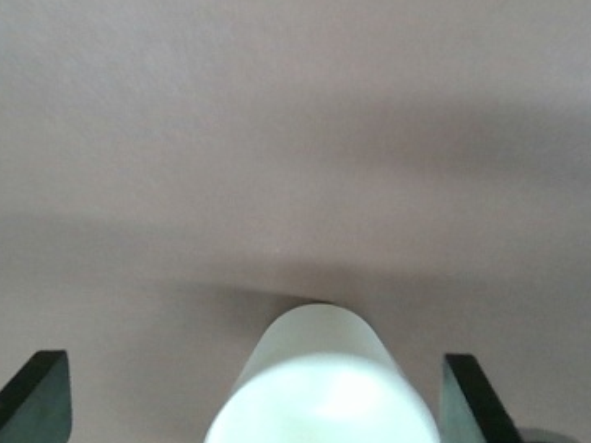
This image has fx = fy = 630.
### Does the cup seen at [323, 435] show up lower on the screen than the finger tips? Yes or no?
yes

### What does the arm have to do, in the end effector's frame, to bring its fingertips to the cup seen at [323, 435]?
0.8 in to the right, 1.3 in down and 1.4 in forward

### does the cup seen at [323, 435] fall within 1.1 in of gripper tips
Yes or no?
no

